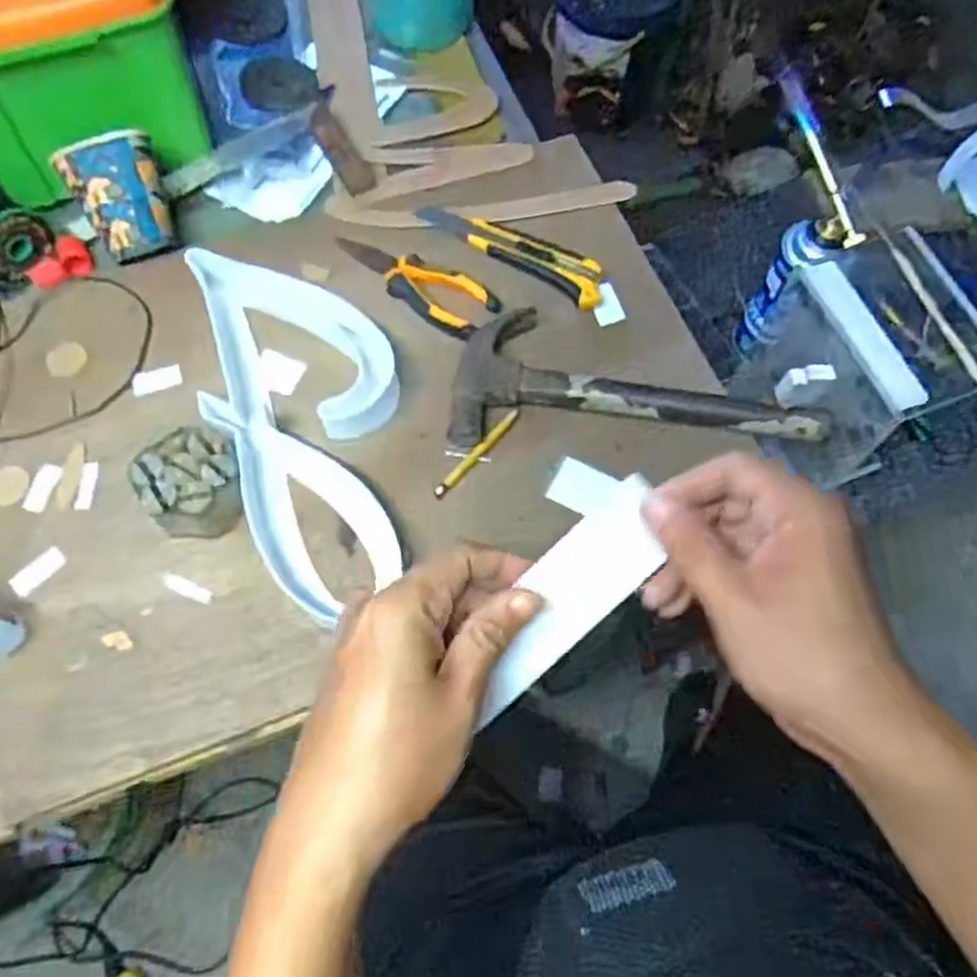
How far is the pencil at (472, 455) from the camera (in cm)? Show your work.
Opposite edges: (518, 413), (435, 496)
Real size across the line of sight ≈ 9.3 cm
Size in pixels = √((518 − 435)² + (496 − 413)²) = 117 px
Focal length ≈ 790 px
Depth = focal length × real size / size in pixels = 790 × 9.3 / 117 = 62.8 cm
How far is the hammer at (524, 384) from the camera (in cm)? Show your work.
Opposite edges: (446, 435), (831, 423)
Real size across the line of sight ≈ 31.1 cm
Size in pixels = √((831 − 446)² + (435 − 423)²) = 385 px
Depth = focal length × real size / size in pixels = 790 × 31.1 / 385 = 63.8 cm
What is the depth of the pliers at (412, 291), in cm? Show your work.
Opposite edges: (338, 245), (476, 325)
Real size across the line of sight ≈ 13.5 cm
Size in pixels = √((476 − 338)² + (325 − 245)²) = 160 px
Depth = focal length × real size / size in pixels = 790 × 13.5 / 160 = 66.7 cm
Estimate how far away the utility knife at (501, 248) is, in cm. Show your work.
Opposite edges: (424, 208), (600, 305)
Real size across the line of sight ≈ 17.5 cm
Size in pixels = √((600 − 424)² + (305 − 208)²) = 201 px
Depth = focal length × real size / size in pixels = 790 × 17.5 / 201 = 68.8 cm
